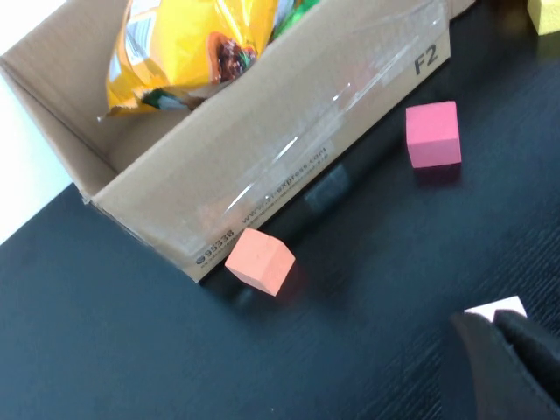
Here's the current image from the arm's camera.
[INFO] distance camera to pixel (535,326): 101 millimetres
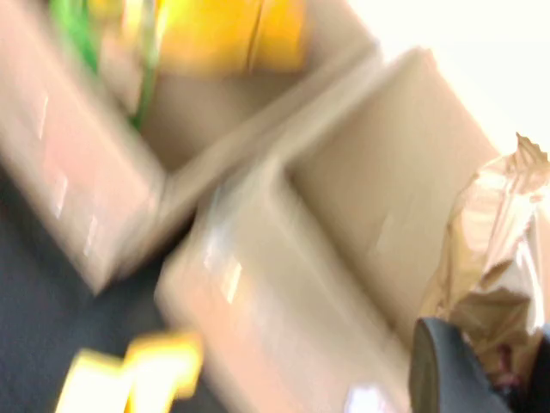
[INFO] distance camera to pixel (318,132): 289 millimetres
